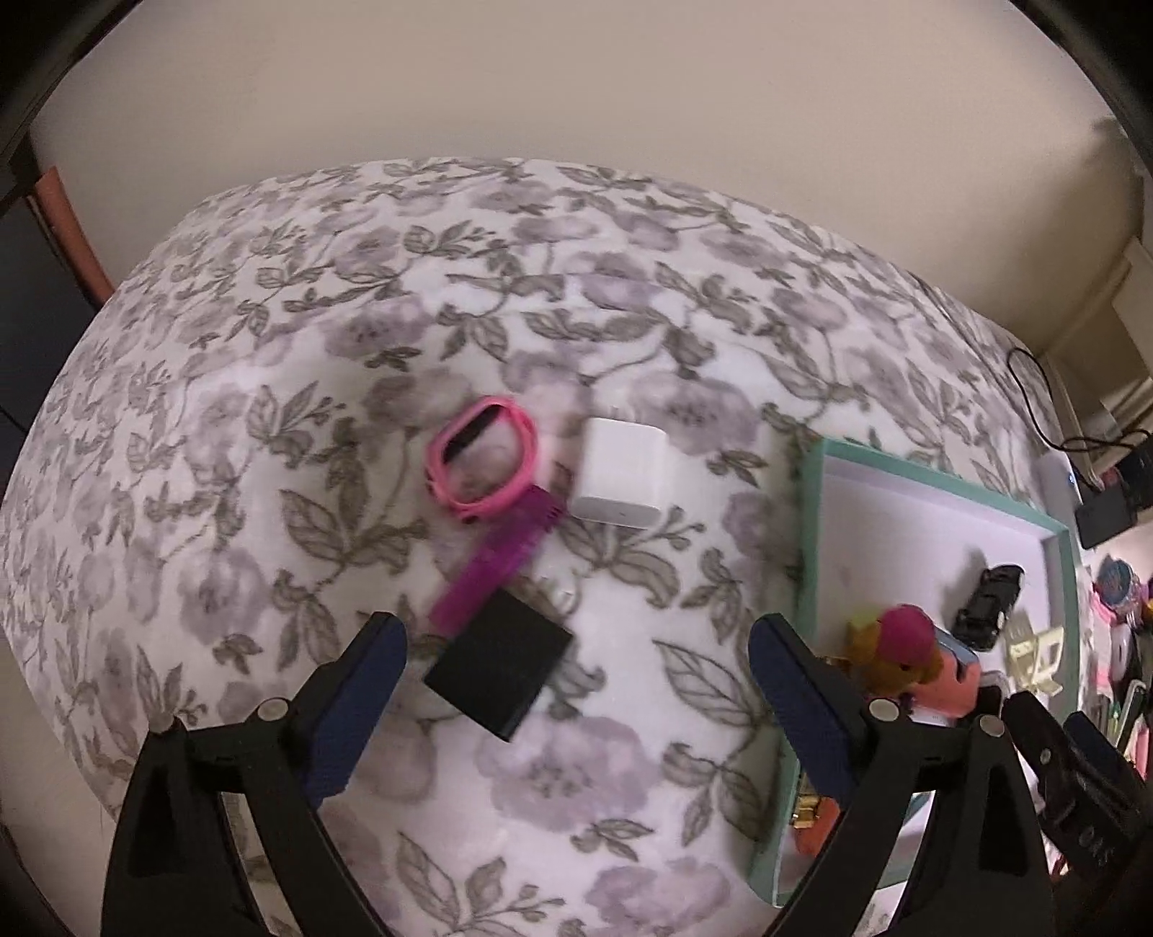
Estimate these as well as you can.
- Width of the pink watch near [486, 411] please.
- 2.4 in
- What distance separates the pink watch near [486, 411] from the camera?
- 8.6 in
- Could you estimate how far the floral cloth near [217, 496] is from the camera?
- 8.2 in
